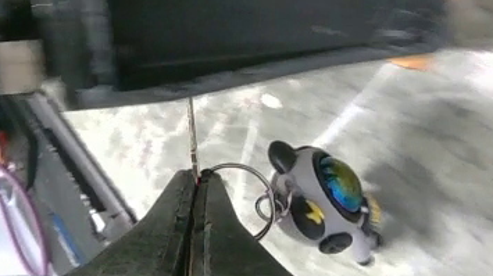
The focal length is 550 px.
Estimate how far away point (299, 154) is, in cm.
16.6
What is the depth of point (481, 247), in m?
0.152
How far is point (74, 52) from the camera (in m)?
0.098
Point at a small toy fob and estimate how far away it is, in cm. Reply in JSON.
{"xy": [327, 212], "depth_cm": 15.9}
